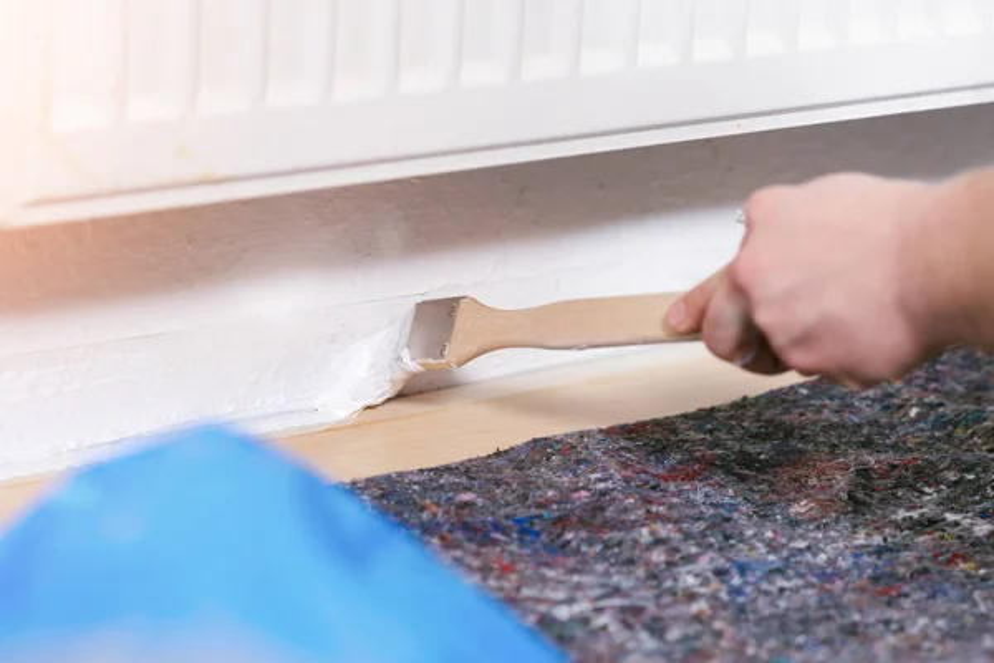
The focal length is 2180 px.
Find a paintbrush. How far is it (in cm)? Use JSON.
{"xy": [534, 327], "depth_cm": 101.3}
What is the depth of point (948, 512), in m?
0.948
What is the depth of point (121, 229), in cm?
102.1
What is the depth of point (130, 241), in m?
1.024
